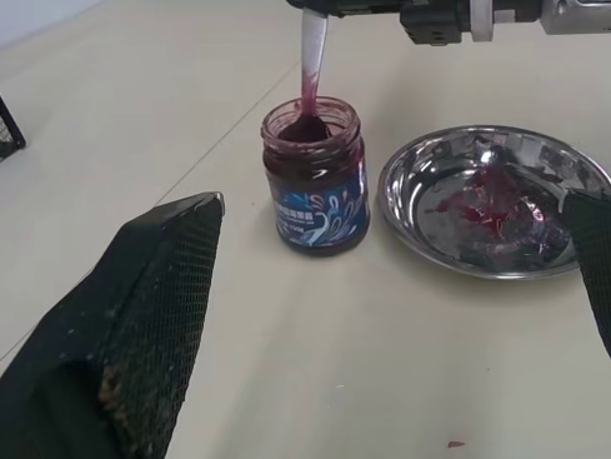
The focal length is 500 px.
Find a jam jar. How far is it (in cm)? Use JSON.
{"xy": [319, 180], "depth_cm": 25.1}
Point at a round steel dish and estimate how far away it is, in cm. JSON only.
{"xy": [471, 195], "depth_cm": 31.7}
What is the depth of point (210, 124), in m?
0.422
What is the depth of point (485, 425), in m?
0.210
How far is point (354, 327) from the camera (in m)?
0.254
